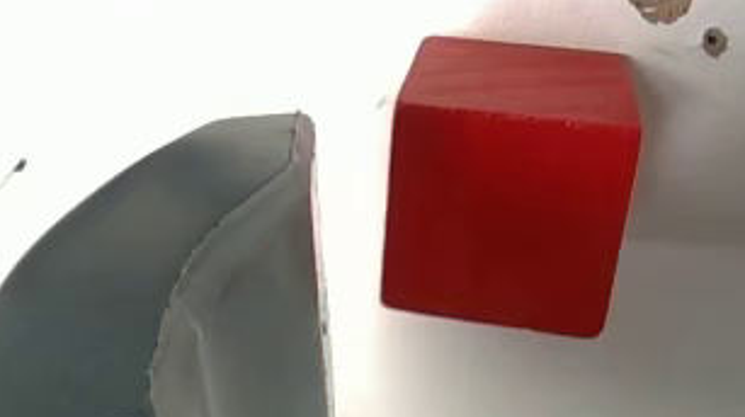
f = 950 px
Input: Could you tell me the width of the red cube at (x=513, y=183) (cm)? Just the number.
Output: 3.9
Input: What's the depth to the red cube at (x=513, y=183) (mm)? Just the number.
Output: 155
